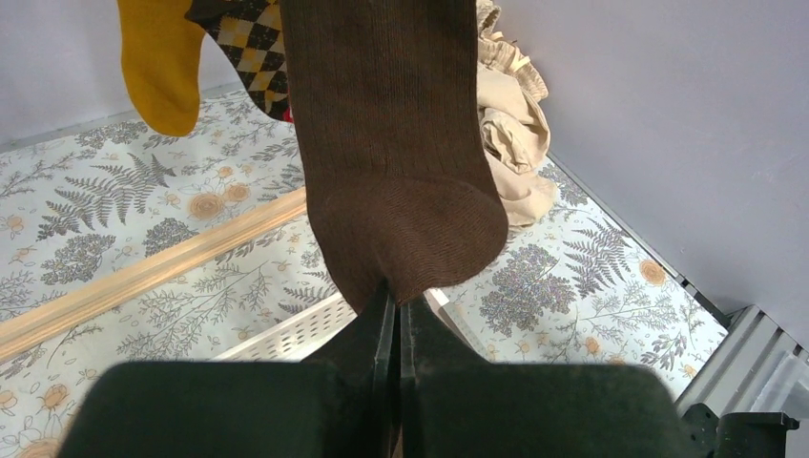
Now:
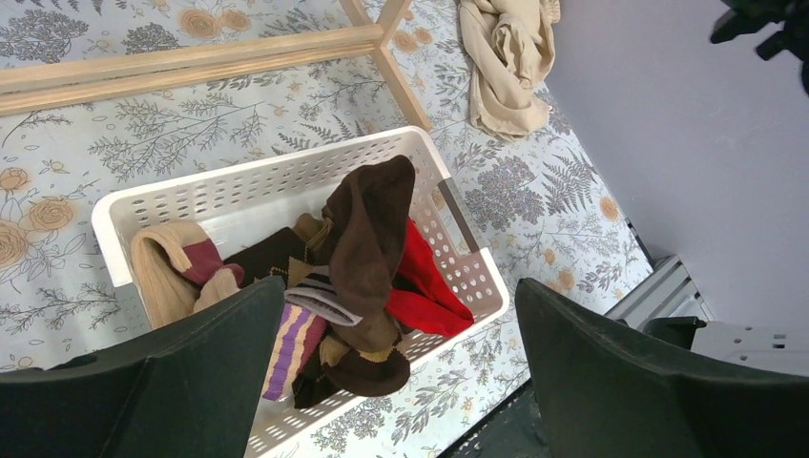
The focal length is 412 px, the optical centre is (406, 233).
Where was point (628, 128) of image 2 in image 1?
[650, 181]
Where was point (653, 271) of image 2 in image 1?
[728, 332]
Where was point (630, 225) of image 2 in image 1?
[684, 283]
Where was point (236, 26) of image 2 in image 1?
[237, 197]
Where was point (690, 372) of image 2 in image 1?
on the gripper
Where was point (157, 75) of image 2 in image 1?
[169, 267]
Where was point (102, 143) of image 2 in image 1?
[128, 341]
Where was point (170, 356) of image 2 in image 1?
on the gripper
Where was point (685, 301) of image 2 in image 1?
[783, 362]
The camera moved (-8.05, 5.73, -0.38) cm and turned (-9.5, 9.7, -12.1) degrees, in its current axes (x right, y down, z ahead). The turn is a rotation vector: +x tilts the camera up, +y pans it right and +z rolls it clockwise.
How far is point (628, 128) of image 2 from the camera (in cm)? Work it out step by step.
Same point in image 1: (650, 181)
Lens distortion: small
Corrected for the turn = (650, 181) rotated by (9.5, -9.7, 12.1) degrees = (580, 160)
Disparity in x = 580 - 628 = -48 px
Pixels from centre = 580 - 406 = 174 px
Depth = (focal length · move right - pixels from centre · move ahead) / disparity = (412 · (-8.05) - 174 · (-0.38)) / (-48) = (-3316.6 - (-66.12)) / (-48) = -3250.48 / (-48) = 67.7 cm
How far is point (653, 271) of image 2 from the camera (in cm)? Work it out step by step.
Same point in image 1: (728, 332)
Lens distortion: small
Corrected for the turn = (728, 332) rotated by (9.5, -9.7, 12.1) degrees = (603, 305)
Disparity in x = 603 - 653 = -50 px
Pixels from centre = 603 - 406 = 197 px
Depth = (focal length · move right - pixels from centre · move ahead) / disparity = (412 · (-8.05) - 197 · (-0.38)) / (-50) = (-3316.6 - (-74.86)) / (-50) = -3241.74 / (-50) = 64.8 cm
